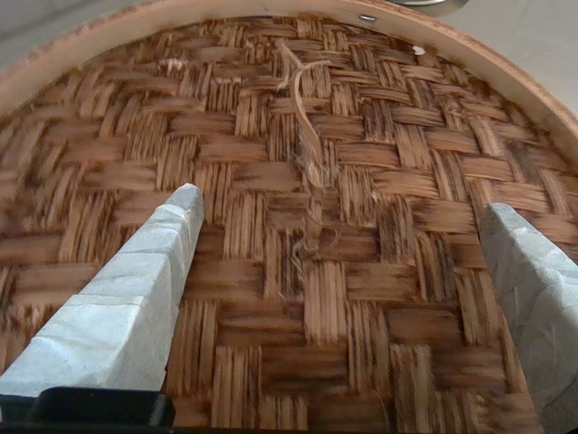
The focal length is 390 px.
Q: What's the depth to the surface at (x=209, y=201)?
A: Around 5.8 in
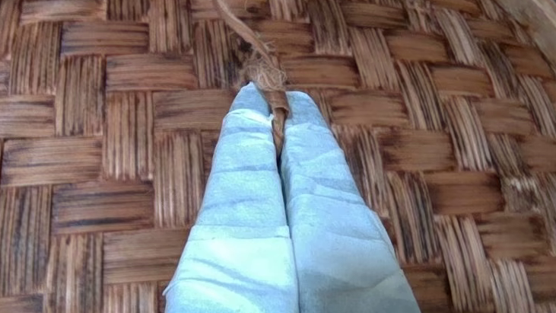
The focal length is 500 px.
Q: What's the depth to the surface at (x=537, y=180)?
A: Around 6.2 in
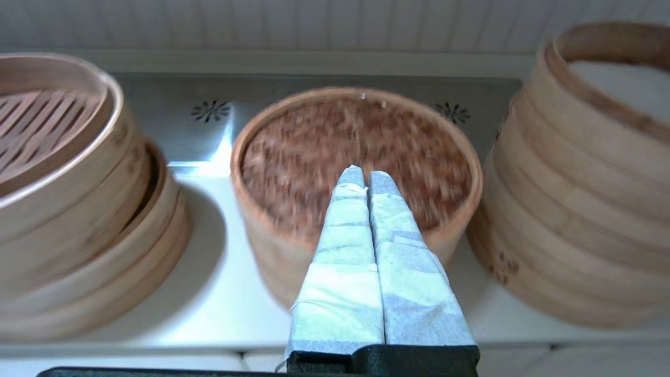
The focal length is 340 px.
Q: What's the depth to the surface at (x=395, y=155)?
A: Around 13.9 in
